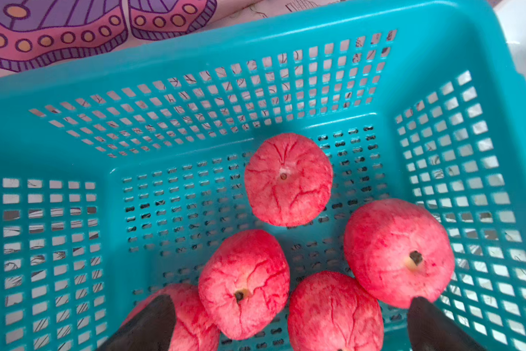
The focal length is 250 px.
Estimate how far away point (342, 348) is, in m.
0.157
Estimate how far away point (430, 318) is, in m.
0.081
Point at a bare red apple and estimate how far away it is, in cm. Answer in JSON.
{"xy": [334, 323], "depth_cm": 15.9}
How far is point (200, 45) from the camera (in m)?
0.146
